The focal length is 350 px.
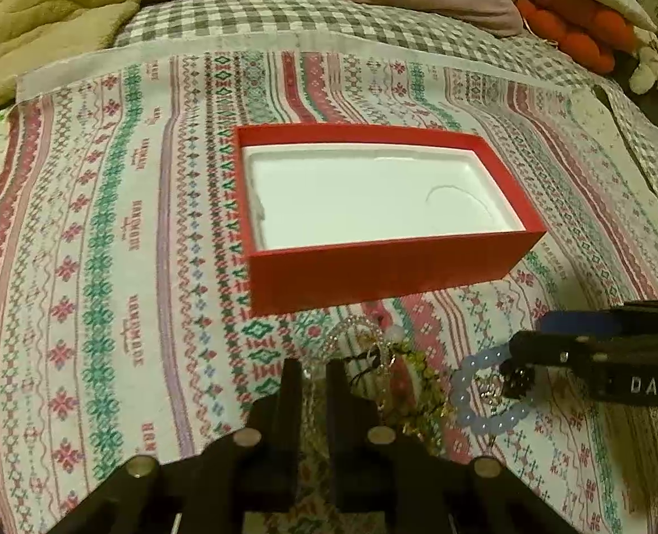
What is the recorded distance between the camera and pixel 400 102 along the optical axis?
0.344 meters

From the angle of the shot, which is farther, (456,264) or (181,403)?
(456,264)

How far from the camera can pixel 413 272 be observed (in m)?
0.182

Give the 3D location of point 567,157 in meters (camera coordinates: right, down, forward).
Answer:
(0.309, -0.145, 0.352)

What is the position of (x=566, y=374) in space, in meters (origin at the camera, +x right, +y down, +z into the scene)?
(0.172, 0.074, 0.197)

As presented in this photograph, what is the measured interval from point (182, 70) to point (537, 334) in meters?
0.355

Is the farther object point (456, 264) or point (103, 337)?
point (456, 264)

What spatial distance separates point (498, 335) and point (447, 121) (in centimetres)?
22.3

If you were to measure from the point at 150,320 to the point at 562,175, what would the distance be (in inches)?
16.63

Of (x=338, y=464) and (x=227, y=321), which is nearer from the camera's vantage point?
(x=338, y=464)

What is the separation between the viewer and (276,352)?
171 mm

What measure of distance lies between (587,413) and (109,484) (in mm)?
272

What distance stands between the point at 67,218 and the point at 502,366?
30.8cm

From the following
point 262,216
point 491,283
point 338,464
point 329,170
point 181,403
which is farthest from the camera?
point 491,283

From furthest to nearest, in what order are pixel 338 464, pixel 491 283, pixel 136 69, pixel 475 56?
1. pixel 475 56
2. pixel 136 69
3. pixel 491 283
4. pixel 338 464

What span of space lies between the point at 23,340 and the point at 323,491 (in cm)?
19.6

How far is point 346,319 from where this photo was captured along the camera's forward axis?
190 millimetres

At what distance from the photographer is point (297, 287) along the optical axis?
16.4cm

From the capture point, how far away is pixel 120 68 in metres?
0.253

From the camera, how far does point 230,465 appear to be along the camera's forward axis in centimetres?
6.5

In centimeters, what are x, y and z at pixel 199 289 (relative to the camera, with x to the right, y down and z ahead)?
(-7.0, 1.2, 17.8)

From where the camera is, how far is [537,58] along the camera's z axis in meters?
0.542

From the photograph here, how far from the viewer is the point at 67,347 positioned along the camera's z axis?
14.6 centimetres
